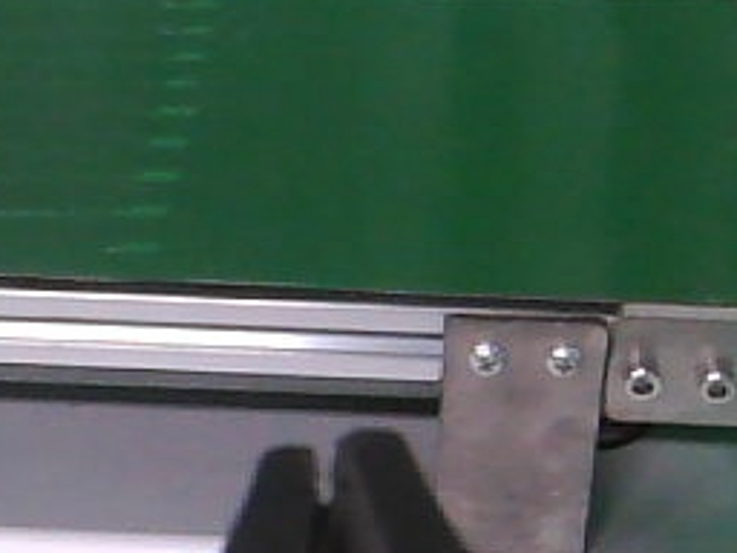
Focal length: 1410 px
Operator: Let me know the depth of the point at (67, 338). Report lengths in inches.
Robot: 11.8 in
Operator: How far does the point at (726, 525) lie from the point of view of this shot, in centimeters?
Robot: 34.4 cm
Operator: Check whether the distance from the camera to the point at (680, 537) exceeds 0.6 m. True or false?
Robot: false
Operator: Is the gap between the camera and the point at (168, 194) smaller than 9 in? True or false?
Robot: false
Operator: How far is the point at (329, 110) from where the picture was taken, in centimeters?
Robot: 35.3 cm
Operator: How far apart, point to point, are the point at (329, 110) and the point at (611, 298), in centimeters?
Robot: 9.5 cm
